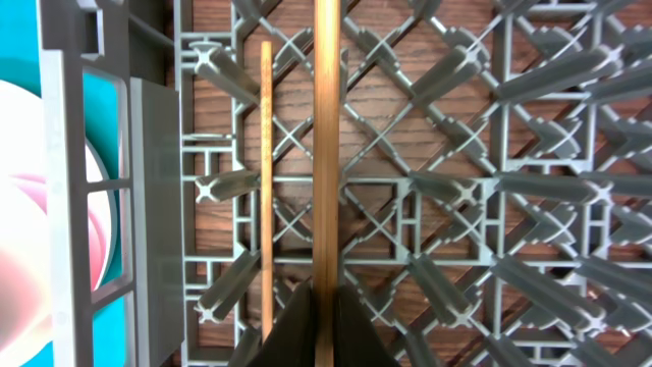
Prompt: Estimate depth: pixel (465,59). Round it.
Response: approximately 12 centimetres

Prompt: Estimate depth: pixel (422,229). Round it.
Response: approximately 22 centimetres

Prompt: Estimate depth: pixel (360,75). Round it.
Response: approximately 22 centimetres

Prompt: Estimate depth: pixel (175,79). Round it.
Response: approximately 21 centimetres

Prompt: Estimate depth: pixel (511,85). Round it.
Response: approximately 19 centimetres

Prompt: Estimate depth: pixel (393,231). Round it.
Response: approximately 21 centimetres

